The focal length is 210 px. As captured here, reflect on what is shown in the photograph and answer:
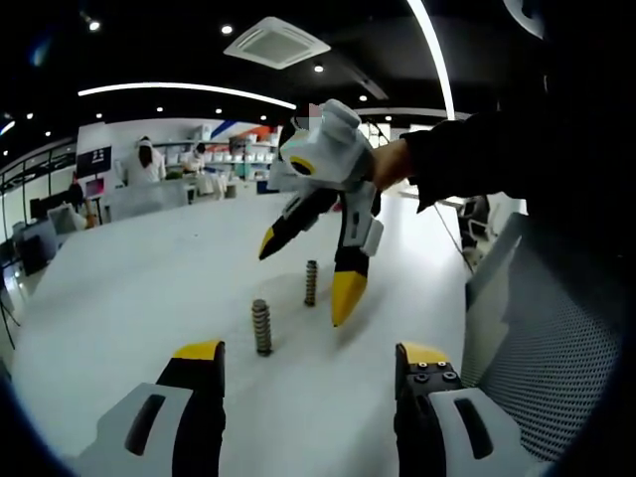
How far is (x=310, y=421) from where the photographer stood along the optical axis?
4.39 inches

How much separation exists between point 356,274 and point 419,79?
13.540 feet

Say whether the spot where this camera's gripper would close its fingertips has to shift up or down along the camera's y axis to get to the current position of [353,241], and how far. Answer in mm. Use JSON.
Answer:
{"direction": "up", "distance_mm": 62}

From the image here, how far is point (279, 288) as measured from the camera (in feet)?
0.950

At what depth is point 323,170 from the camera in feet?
0.609

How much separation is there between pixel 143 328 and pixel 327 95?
4.991 m

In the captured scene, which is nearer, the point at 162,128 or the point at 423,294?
the point at 423,294

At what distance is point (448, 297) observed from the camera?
0.270 metres

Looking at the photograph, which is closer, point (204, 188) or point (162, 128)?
point (204, 188)

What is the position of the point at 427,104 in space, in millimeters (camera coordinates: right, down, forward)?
(2443, -3051, 3285)

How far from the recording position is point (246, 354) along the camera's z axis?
0.562ft

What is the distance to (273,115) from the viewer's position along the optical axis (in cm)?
476.2

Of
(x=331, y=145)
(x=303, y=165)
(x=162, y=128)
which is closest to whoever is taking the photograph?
(x=331, y=145)

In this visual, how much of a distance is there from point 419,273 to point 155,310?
1.402 ft

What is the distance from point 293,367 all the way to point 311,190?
19.4 centimetres

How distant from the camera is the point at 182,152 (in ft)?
11.359

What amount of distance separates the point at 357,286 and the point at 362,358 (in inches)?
2.83

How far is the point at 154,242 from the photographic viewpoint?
429 mm

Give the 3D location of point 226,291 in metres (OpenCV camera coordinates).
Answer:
(-0.125, 0.065, 0.271)

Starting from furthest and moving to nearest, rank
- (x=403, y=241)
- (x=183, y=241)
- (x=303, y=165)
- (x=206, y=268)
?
(x=403, y=241) > (x=183, y=241) > (x=206, y=268) > (x=303, y=165)

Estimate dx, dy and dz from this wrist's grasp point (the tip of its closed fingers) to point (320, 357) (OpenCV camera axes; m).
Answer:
(0.002, 0.046, 0.061)

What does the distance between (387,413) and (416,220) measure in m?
0.875

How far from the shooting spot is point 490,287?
24.0 centimetres

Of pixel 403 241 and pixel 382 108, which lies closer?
pixel 403 241

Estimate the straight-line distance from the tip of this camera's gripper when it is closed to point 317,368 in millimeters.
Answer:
69

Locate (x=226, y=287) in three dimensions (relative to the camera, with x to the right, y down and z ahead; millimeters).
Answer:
(-129, 61, 281)

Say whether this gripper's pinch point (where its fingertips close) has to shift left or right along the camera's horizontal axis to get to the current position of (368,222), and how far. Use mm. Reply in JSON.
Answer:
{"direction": "right", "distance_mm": 45}
